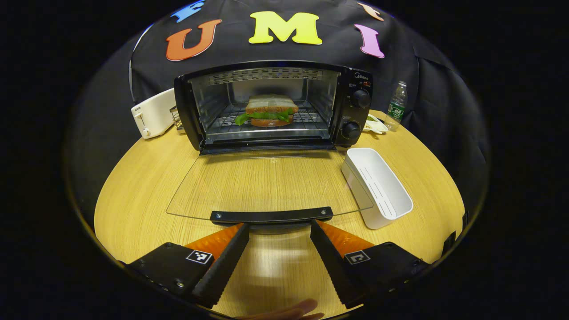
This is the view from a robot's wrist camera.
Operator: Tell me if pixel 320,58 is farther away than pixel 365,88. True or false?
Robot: true
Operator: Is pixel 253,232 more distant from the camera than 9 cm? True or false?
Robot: true
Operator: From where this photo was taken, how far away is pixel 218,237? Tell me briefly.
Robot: The depth is 10.1 cm.
